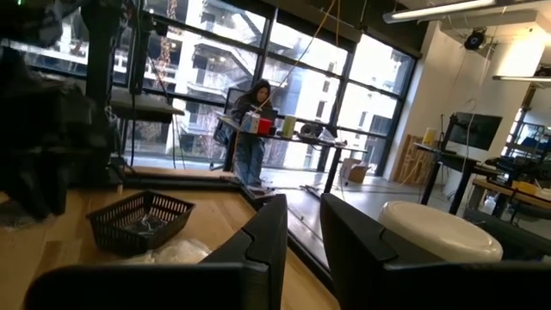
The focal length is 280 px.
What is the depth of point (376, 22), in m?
4.012
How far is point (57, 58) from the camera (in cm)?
266.4
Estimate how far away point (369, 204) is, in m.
3.672
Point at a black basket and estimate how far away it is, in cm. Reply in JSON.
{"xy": [117, 240], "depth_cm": 42.1}
